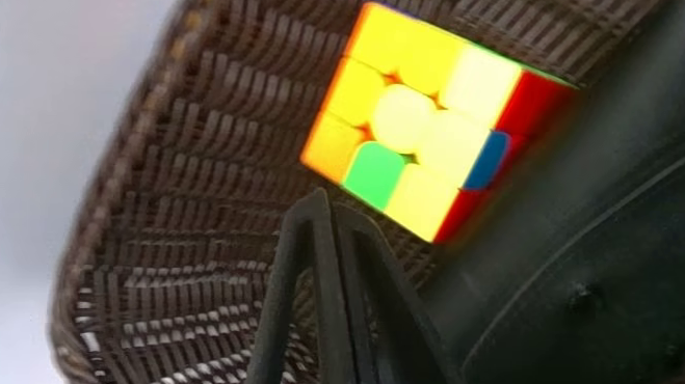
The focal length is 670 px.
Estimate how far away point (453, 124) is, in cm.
18.4
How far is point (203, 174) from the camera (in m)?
0.249
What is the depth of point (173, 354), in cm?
27.5
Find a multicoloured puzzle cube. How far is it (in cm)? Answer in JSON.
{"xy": [433, 111], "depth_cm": 18.8}
